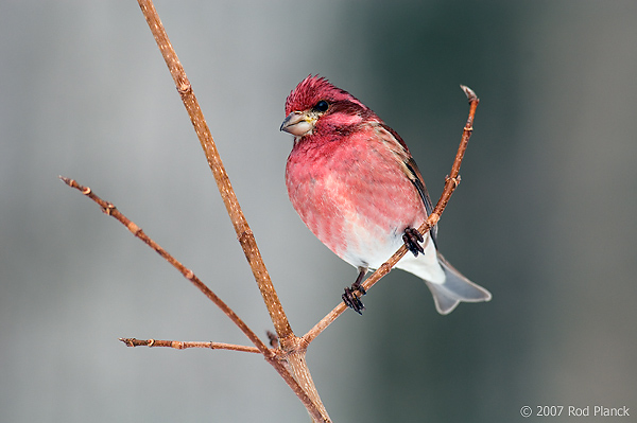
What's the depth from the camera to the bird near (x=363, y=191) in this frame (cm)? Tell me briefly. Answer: The bird near (x=363, y=191) lies at roughly 43.9cm from the camera.
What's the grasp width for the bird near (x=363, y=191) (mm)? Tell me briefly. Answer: Width-wise, the bird near (x=363, y=191) comes in at 58mm.
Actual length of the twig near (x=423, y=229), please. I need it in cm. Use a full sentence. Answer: The estimate for the length of the twig near (x=423, y=229) is 11.3cm.
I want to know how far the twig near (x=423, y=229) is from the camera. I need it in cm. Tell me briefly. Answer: From the lens, the twig near (x=423, y=229) is about 36.5cm away.
